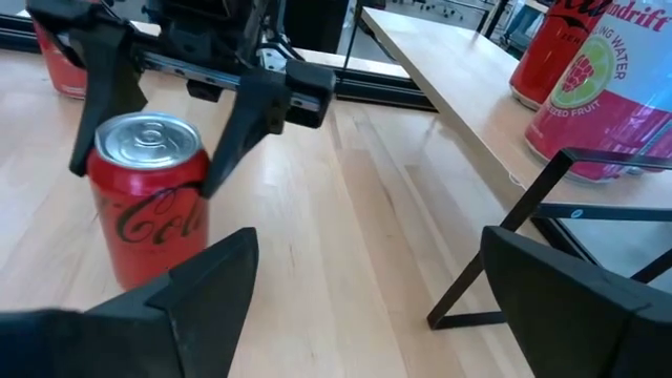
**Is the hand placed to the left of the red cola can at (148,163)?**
No.

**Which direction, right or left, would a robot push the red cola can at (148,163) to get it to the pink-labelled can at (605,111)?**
Right.

